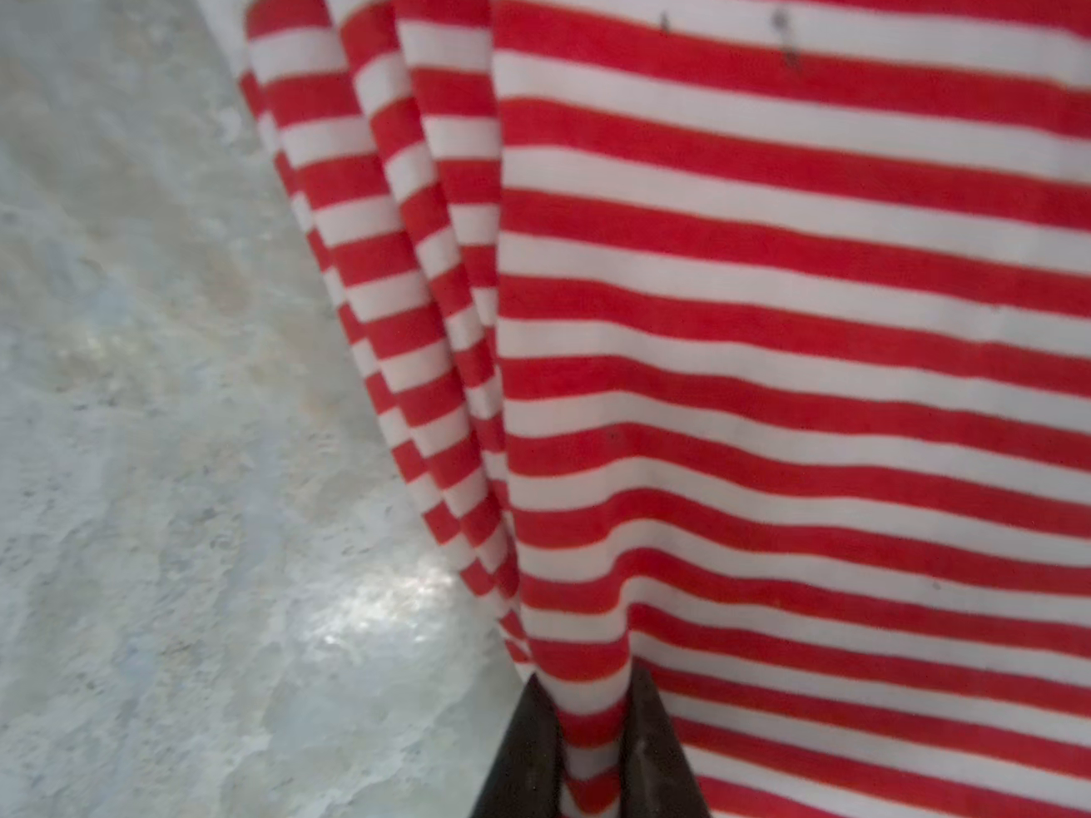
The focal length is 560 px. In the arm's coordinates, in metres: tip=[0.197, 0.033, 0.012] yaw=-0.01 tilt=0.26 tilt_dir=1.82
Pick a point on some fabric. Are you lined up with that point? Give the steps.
Fabric: pixel (852, 192)
Where the gripper would land: (571, 699)
Offset right in the picture ≈ 0.034 m
Offset up in the picture ≈ 0.076 m
Picture right, in the arm's axes = (cos(yaw), sin(yaw)) = (cos(-0.01), sin(-0.01)) = (1.000, -0.010)
Picture up, in the arm's axes = (-sin(yaw), cos(yaw)) = (0.010, 1.000)
Move = offset right × picture right + offset up × picture up = 0.034 × (1.000, -0.010) + 0.076 × (0.010, 1.000) = (0.035, 0.076) m
New position = tip + move = (0.197, 0.033) + (0.035, 0.076) = (0.232, 0.109) m
Distance to move = √(0.035² + 0.076²) = 0.084 m
Lined up (within 0.02 m)? 0.084 ≥ 0.02, so no
